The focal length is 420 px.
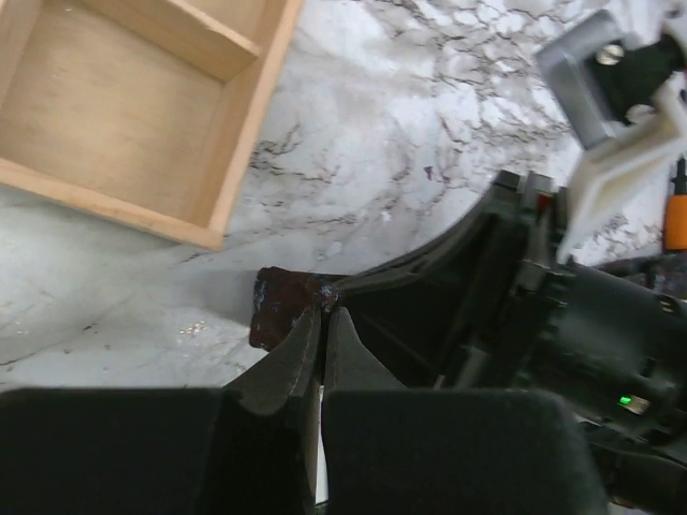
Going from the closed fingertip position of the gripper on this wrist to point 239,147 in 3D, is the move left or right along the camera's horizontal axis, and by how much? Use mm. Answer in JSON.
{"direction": "left", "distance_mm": 32}

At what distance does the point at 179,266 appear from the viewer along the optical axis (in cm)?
19.5

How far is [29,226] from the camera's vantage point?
16.2 centimetres

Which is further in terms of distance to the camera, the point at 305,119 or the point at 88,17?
the point at 305,119

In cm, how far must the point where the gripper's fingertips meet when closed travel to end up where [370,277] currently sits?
5.3

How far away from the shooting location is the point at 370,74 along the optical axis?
244mm

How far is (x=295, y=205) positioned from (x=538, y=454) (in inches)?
8.05

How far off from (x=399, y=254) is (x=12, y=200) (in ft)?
0.643

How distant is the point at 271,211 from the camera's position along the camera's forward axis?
218mm

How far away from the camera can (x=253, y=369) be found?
0.294 ft

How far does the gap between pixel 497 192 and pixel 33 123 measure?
0.576ft

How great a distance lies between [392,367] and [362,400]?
17.0cm

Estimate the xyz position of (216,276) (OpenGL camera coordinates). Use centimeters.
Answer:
(-6.4, -0.7, -20.5)

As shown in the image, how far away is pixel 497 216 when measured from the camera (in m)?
0.141

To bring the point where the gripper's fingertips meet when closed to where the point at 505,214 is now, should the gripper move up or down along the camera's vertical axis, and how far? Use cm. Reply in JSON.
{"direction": "up", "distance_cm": 3.5}

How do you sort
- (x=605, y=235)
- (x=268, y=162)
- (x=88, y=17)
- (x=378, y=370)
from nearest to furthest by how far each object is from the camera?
(x=378, y=370) < (x=88, y=17) < (x=268, y=162) < (x=605, y=235)

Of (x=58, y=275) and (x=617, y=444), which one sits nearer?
(x=58, y=275)

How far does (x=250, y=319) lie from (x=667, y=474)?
1.494 ft

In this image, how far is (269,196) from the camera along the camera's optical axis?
21.7 cm

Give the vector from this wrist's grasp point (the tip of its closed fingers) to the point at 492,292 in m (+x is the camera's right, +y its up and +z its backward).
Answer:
(0.059, 0.008, -0.003)

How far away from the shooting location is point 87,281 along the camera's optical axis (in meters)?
0.175

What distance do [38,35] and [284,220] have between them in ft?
0.406

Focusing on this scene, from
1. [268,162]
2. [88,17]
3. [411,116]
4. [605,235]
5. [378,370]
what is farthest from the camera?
[605,235]

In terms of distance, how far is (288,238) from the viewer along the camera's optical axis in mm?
225

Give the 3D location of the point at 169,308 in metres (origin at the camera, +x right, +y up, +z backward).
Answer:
(-0.082, -0.021, -0.194)

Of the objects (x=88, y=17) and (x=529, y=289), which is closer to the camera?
(x=529, y=289)

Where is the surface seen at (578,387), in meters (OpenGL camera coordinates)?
(0.082, -0.045, -0.148)
